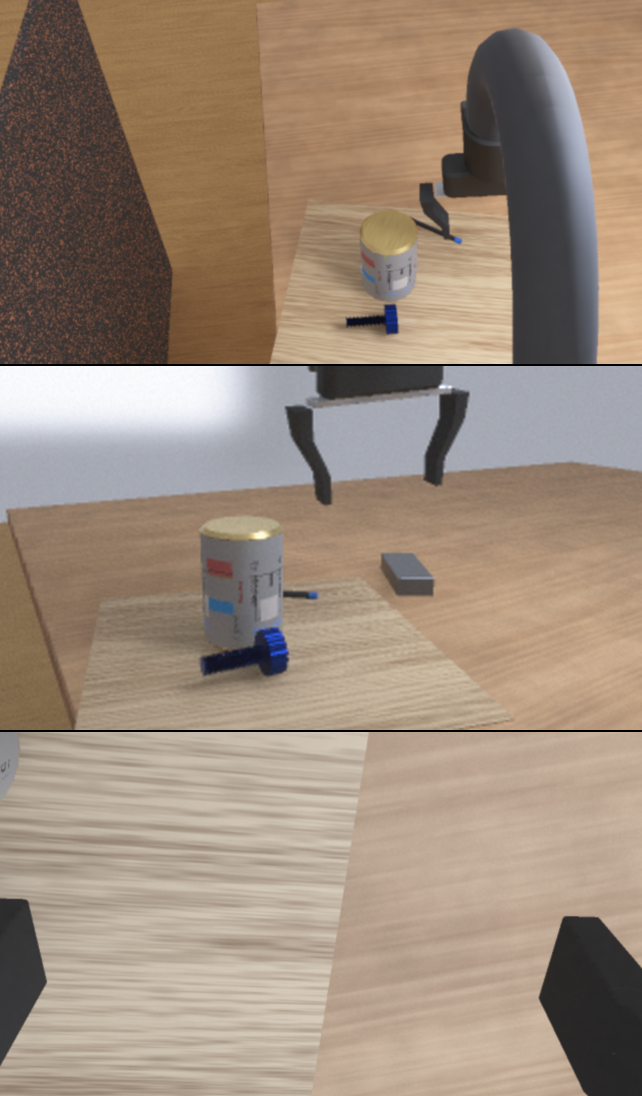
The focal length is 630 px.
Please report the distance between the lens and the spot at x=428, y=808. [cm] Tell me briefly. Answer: The spot at x=428, y=808 appears at a camera distance of 26.8cm.
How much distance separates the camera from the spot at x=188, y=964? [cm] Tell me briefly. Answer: Measured from the camera, the spot at x=188, y=964 is 28.5cm away.
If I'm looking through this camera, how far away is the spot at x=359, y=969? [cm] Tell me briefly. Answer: From the lens, the spot at x=359, y=969 is about 30.0cm away.
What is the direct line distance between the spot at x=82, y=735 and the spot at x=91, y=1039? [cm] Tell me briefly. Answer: The spot at x=82, y=735 and the spot at x=91, y=1039 are 14.3cm apart.
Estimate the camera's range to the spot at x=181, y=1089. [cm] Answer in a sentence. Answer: From the look of it, the spot at x=181, y=1089 is 31.7cm from the camera.
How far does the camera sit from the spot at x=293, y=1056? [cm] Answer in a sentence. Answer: The camera's distance to the spot at x=293, y=1056 comes out to 31.6cm.
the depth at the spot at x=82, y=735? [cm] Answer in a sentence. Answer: The camera's distance to the spot at x=82, y=735 comes out to 23.4cm.
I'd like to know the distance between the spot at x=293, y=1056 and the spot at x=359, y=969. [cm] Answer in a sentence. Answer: The distance of the spot at x=293, y=1056 from the spot at x=359, y=969 is about 5.8cm.
